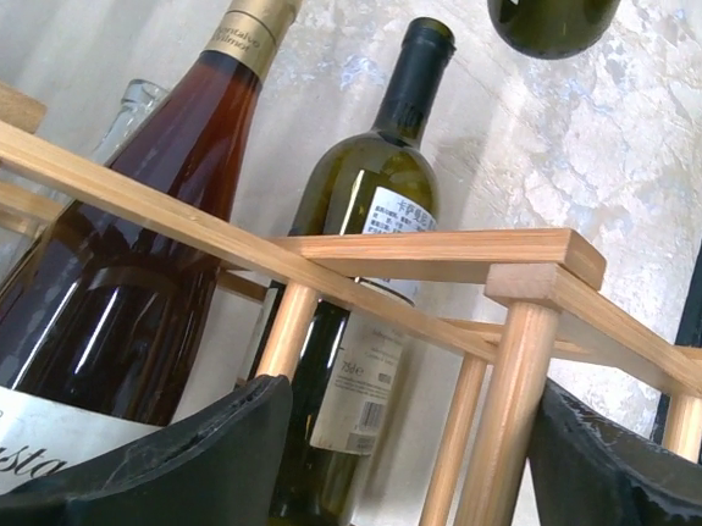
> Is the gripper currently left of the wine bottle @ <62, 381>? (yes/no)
No.
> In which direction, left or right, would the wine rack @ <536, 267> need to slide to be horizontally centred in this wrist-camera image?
Left.
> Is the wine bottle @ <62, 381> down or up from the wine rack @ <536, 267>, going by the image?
Down.
